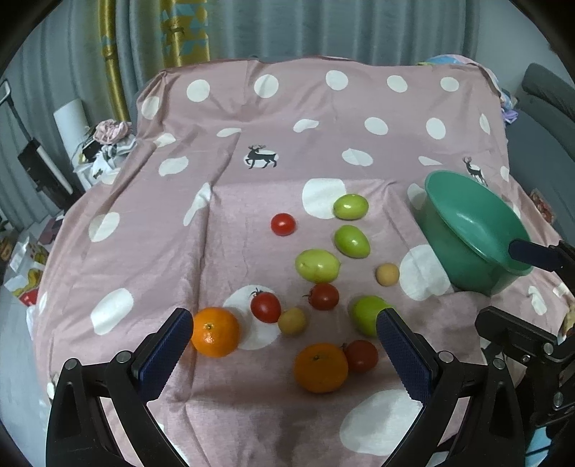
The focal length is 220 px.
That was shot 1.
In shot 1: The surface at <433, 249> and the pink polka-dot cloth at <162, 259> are 34.2 centimetres apart.
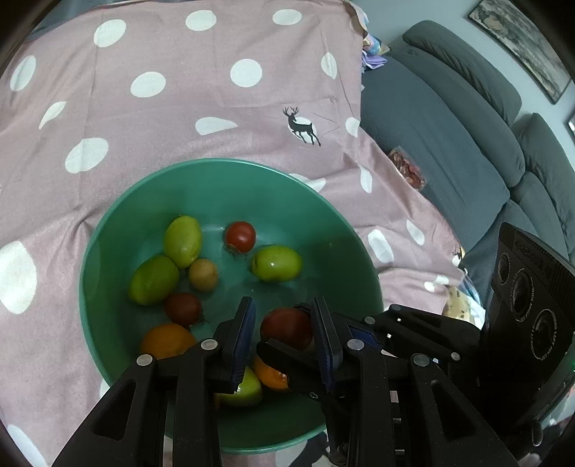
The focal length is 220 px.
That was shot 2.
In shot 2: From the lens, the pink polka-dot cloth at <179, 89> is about 30.1 centimetres away.
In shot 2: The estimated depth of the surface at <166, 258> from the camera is 15.9 centimetres.
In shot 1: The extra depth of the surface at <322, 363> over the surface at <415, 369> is 8.4 centimetres.
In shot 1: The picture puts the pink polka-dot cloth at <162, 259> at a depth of 25.5 centimetres.
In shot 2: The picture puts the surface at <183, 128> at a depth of 27.2 centimetres.
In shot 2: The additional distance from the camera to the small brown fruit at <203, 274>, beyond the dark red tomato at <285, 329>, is 6.1 centimetres.
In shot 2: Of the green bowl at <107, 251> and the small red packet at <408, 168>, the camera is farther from the small red packet.
